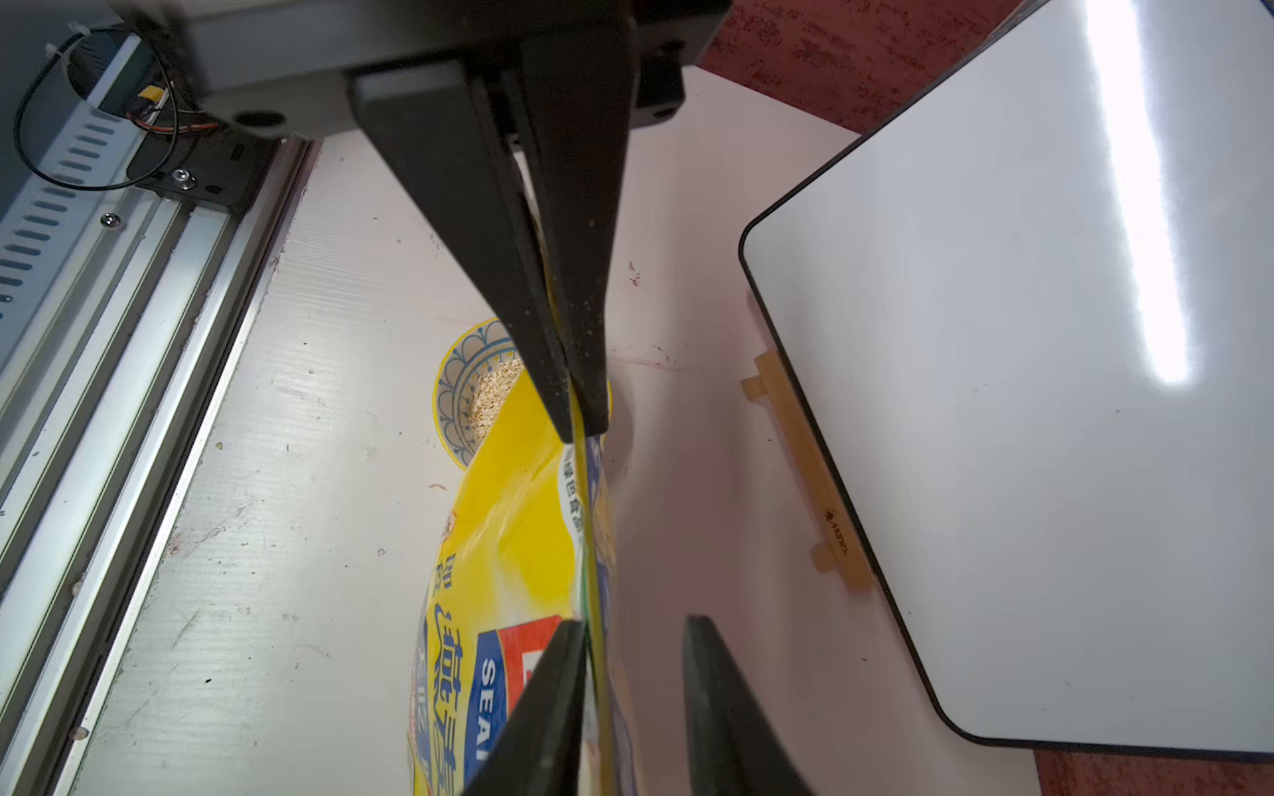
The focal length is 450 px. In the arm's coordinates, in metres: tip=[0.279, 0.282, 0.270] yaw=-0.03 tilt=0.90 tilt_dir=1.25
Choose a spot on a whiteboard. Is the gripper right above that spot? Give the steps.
Whiteboard: at (1010, 277)
Going straight down, the gripper lands at: (509, 601)
Error right in the image ≈ 0.281 m
Error up in the image ≈ 0.185 m
Image right, in the arm's axes = (cos(yaw), sin(yaw)) = (cos(-0.03), sin(-0.03)) = (1.000, -0.030)
Image up, in the arm's axes = (-sin(yaw), cos(yaw)) = (0.030, 1.000)
Move = error right × image right + error up × image up = 0.281 × (1.000, -0.030) + 0.185 × (0.030, 1.000) = (0.287, 0.177) m
Target = tip + move = (0.279, 0.282) + (0.287, 0.177) = (0.566, 0.459) m
Length of the move = √(0.287² + 0.177²) = 0.337 m
Lined up (within 0.02 m)? 0.337 ≥ 0.02, so no
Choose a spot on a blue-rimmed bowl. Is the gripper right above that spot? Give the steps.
Blue-rimmed bowl: at (484, 346)
Going straight down, the gripper lands at: (509, 601)
Error right in the image ≈ -0.039 m
Error up in the image ≈ 0.160 m
Image right, in the arm's axes = (cos(yaw), sin(yaw)) = (cos(-0.03), sin(-0.03)) = (1.000, -0.030)
Image up, in the arm's axes = (-sin(yaw), cos(yaw)) = (0.030, 1.000)
Move = error right × image right + error up × image up = -0.039 × (1.000, -0.030) + 0.160 × (0.030, 1.000) = (-0.034, 0.161) m
Target = tip + move = (0.279, 0.282) + (-0.034, 0.161) = (0.245, 0.443) m
Length of the move = √((-0.034)² + 0.161²) = 0.165 m
Lined up (within 0.02 m)? 0.165 ≥ 0.02, so no
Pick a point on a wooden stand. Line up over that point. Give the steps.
Wooden stand: at (838, 554)
Going straight down, the gripper lands at: (509, 601)
Error right in the image ≈ 0.250 m
Error up in the image ≈ 0.033 m
Image right, in the arm's axes = (cos(yaw), sin(yaw)) = (cos(-0.03), sin(-0.03)) = (1.000, -0.030)
Image up, in the arm's axes = (-sin(yaw), cos(yaw)) = (0.030, 1.000)
Move = error right × image right + error up × image up = 0.250 × (1.000, -0.030) + 0.033 × (0.030, 1.000) = (0.251, 0.026) m
Target = tip + move = (0.279, 0.282) + (0.251, 0.026) = (0.530, 0.308) m
Length of the move = √(0.251² + 0.026²) = 0.252 m
Lined up already (within 0.02 m)? 0.252 ≥ 0.02, so no
